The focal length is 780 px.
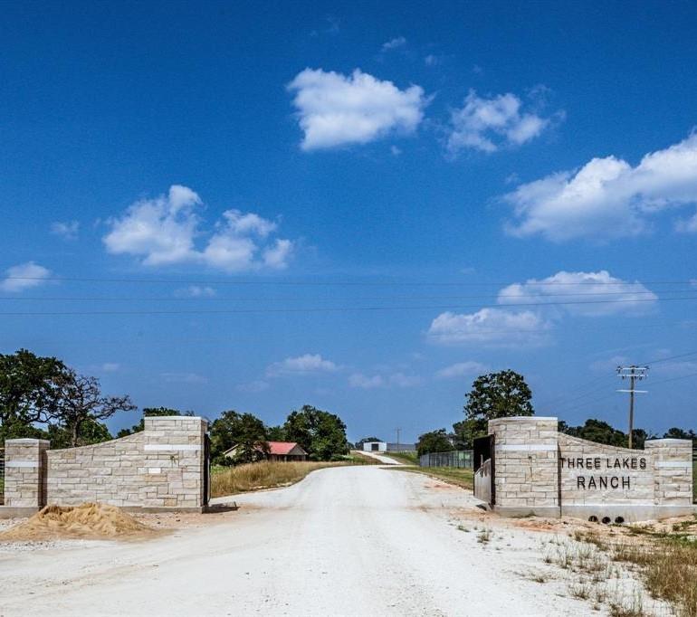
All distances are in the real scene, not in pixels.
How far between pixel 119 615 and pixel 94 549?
6.87m

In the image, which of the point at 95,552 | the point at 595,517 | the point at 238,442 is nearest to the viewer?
the point at 95,552

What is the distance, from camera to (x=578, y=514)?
22.8 m

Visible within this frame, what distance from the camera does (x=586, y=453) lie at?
23.0 m

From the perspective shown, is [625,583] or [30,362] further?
[30,362]

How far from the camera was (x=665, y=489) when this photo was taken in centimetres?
2295

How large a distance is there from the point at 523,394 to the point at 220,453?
26.1 metres

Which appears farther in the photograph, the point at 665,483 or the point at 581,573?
the point at 665,483

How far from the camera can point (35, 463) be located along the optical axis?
23.0 meters

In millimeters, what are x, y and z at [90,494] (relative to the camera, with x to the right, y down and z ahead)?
(-7693, 5537, 23297)

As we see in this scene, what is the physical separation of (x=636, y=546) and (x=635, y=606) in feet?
22.6

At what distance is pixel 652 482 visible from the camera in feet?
75.8

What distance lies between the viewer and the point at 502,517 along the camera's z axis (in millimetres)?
22609

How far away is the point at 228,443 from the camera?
7531 cm

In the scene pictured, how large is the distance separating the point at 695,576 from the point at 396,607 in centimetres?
549

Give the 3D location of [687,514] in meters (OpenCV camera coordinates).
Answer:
(9.88, 6.00, 22.81)

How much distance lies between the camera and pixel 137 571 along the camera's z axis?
42.8ft

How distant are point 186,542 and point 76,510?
13.7 feet

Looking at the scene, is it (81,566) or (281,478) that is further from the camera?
(281,478)

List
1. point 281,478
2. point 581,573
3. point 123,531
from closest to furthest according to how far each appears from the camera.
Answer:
1. point 581,573
2. point 123,531
3. point 281,478

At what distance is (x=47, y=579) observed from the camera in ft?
40.4

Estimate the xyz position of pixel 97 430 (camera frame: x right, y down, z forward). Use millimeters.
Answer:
(-18655, 9042, 58125)

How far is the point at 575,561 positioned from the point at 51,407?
57.5 m
